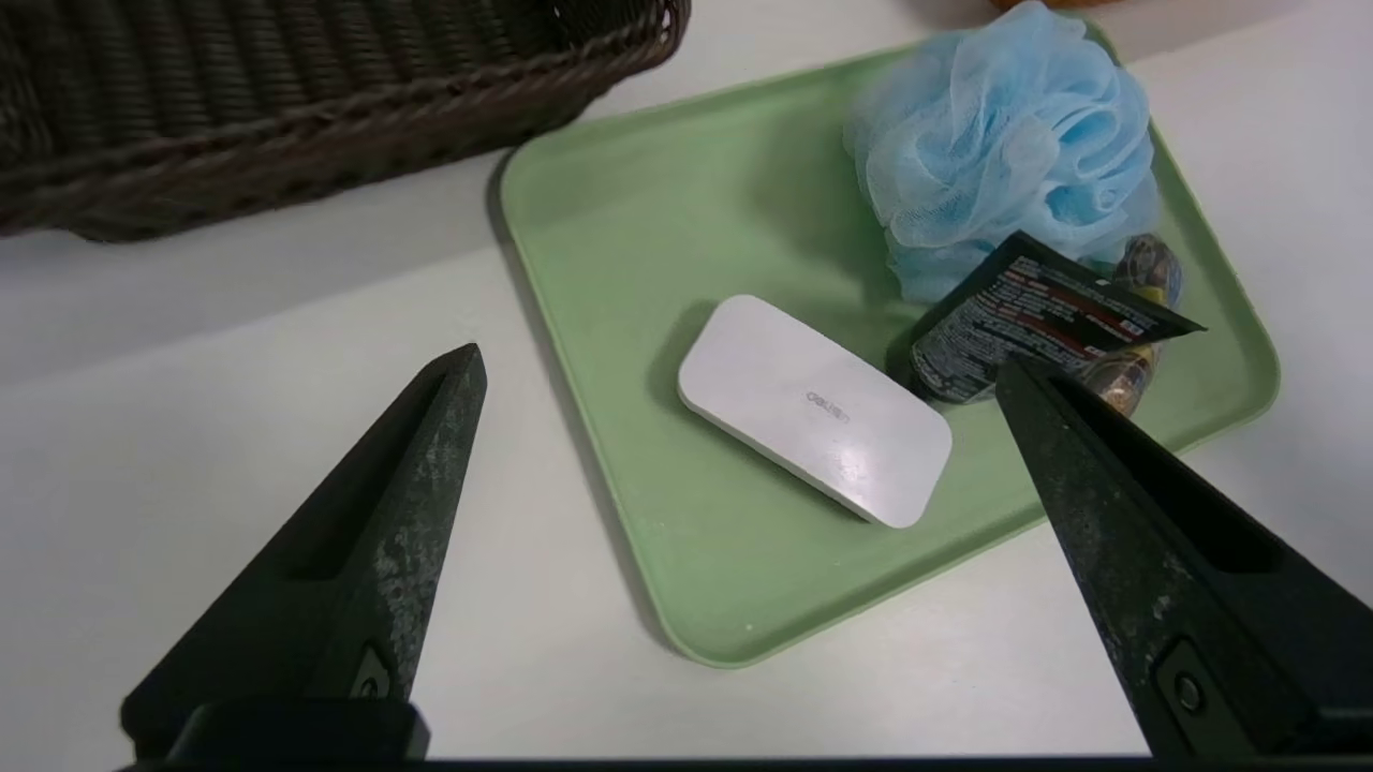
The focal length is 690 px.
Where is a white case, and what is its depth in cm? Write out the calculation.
Pixel: (815, 406)
Endpoints: (698, 335), (935, 485)
Span in pixels = √((935 - 698)² + (485 - 335)²) = 280 px
Physical span ≈ 12.9 cm
Depth = focal length · physical span / span in pixels = 690 · 12.9 / 280 = 31.8 cm
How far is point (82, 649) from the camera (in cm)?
27.1
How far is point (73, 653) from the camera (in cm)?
27.0
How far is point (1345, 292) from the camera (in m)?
0.424
